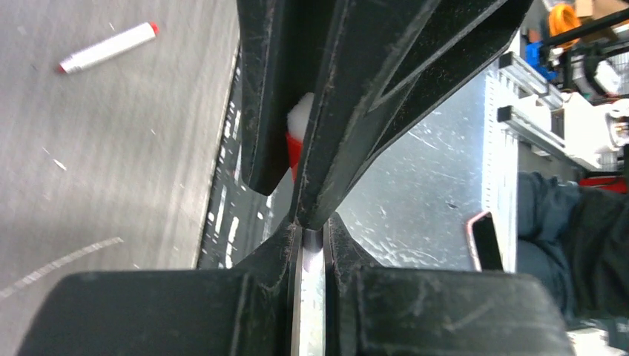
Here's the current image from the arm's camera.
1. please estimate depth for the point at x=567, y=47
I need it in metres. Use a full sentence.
The point at x=567, y=47 appears at a camera distance of 2.921 m.
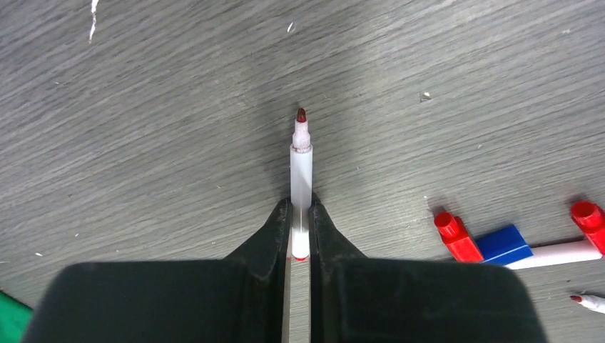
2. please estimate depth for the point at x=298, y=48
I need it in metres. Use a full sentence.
The point at x=298, y=48 appears at a camera distance of 0.102 m.
